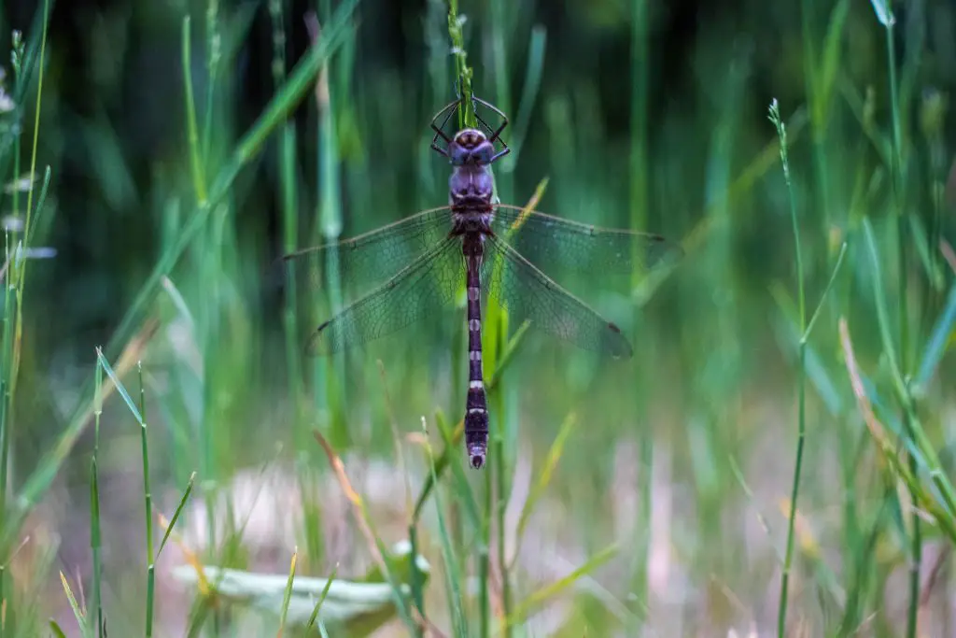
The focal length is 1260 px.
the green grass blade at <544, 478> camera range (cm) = 21.0
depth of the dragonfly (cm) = 23.1
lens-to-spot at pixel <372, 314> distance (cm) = 23.9
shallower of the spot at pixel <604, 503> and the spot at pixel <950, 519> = spot at pixel <950, 519>
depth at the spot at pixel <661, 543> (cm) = 29.5
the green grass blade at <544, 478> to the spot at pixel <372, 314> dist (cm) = 5.1
